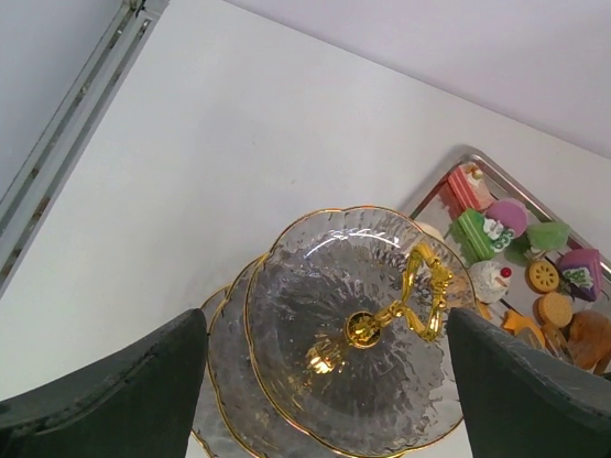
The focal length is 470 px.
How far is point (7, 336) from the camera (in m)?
0.454
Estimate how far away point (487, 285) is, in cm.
59.8
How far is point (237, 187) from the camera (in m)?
0.579
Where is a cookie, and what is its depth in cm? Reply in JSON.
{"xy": [555, 309], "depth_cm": 62.9}
